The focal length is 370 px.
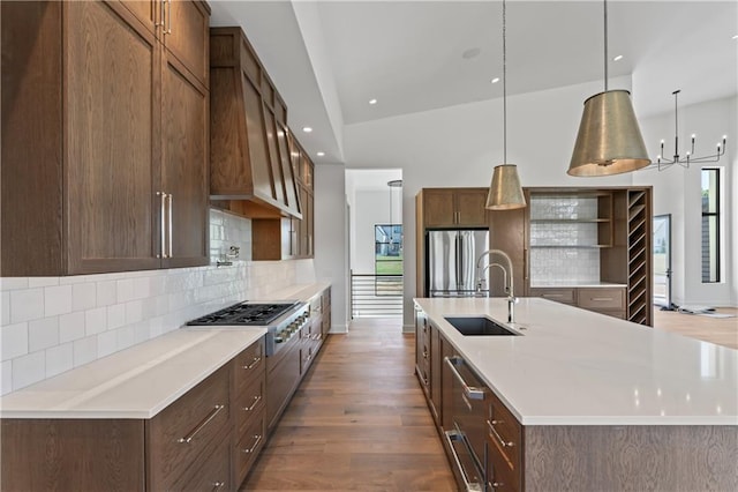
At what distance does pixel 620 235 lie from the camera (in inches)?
216

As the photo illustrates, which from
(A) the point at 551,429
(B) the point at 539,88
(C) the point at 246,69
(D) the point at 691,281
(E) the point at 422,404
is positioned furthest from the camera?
(D) the point at 691,281

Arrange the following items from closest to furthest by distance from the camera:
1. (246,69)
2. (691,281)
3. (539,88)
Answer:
(246,69) < (539,88) < (691,281)

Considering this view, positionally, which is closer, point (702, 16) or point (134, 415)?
point (134, 415)

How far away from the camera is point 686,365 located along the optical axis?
5.00 feet

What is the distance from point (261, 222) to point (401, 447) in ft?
7.83

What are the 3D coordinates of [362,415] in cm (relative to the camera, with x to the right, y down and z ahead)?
(-5, 139, 309)

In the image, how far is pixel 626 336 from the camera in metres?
2.04

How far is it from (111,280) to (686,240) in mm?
10875

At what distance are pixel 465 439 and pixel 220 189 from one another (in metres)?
1.92

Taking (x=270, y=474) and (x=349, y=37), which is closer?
(x=270, y=474)

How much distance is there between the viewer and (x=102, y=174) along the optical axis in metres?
1.32

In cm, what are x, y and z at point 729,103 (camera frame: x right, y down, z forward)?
(813, -321, 846)

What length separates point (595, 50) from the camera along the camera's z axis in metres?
4.91

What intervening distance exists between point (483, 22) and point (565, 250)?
3.69 m

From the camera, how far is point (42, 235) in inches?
45.9

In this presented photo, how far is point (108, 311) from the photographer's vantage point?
1730 millimetres

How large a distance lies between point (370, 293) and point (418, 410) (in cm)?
758

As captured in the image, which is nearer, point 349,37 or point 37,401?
point 37,401

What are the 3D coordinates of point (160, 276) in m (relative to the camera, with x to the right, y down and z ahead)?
(-1.20, 0.18, 2.17)

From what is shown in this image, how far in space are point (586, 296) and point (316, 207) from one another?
4.25 metres

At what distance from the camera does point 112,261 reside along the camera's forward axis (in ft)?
4.51

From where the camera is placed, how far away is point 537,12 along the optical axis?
386 cm
